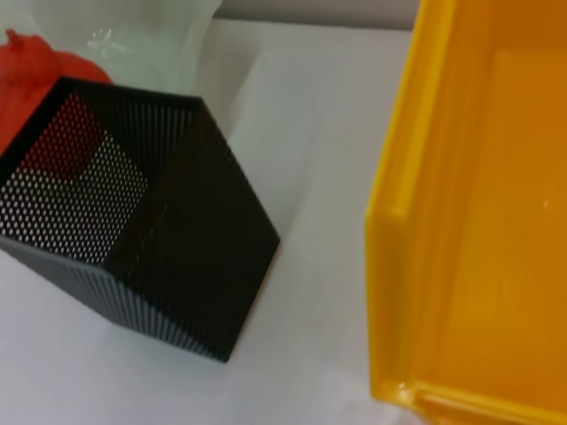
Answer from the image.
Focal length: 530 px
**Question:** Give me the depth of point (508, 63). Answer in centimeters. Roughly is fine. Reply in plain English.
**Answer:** The depth of point (508, 63) is 30 centimeters.

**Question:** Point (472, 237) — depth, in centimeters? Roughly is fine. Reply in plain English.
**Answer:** The distance between the lens and point (472, 237) is 25 centimeters.

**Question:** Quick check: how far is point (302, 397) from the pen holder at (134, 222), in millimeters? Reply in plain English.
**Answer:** The actual distance between point (302, 397) and the pen holder at (134, 222) is close to 115 millimeters.

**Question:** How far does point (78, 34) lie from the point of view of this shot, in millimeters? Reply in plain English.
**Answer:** The distance from the camera to point (78, 34) is 404 millimeters.

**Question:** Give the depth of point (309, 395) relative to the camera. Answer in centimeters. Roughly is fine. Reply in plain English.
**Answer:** From the viewpoint of this photo, point (309, 395) is 23 centimeters away.

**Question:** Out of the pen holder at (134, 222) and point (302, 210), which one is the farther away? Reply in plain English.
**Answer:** Of the pair the pen holder at (134, 222) and point (302, 210), the one farther out is point (302, 210).

